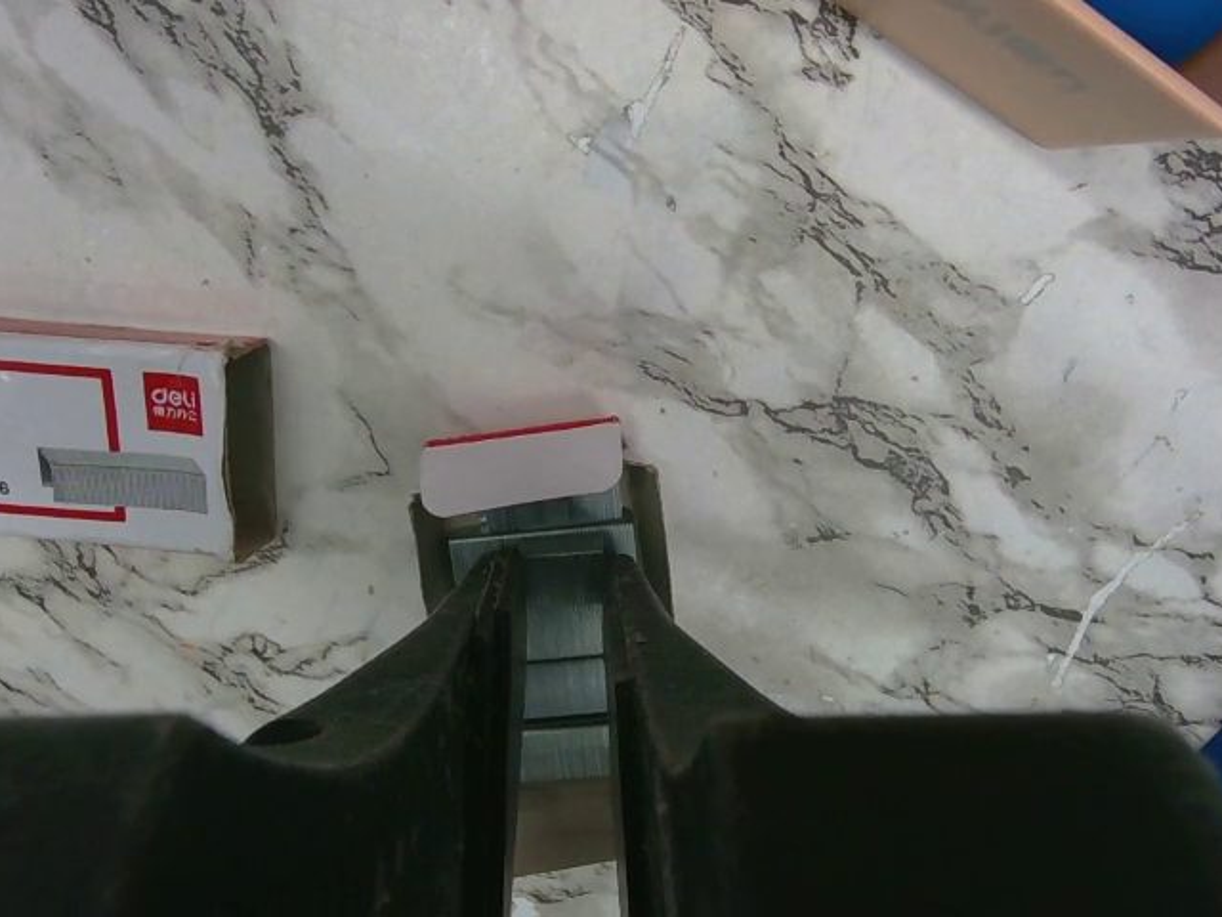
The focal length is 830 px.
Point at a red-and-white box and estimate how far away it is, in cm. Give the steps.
Position in the image: (6, 425)
Edges: (27, 533), (46, 324)
Size in pixels = √((46 − 27)² + (533 − 324)²) = 210 px
True size ≈ 3.7 cm
Depth = focal length × true size ÷ size in pixels = 830 × 3.7 ÷ 210 = 14.6 cm
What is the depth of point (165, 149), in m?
0.14
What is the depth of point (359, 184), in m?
0.14
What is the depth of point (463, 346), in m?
0.15
